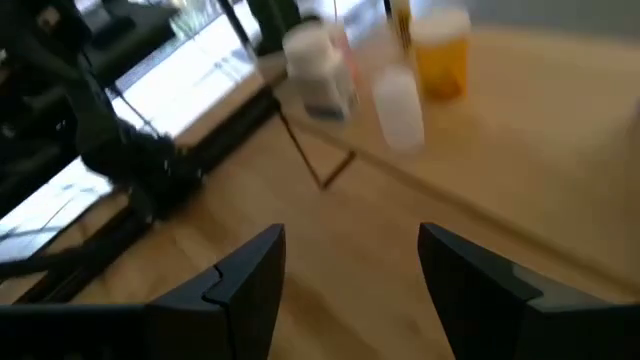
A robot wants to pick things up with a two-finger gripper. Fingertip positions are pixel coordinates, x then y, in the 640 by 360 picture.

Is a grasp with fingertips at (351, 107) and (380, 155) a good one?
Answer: No

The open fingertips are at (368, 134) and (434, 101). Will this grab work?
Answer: Yes

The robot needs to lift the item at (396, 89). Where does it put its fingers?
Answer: [[371, 143], [426, 91]]

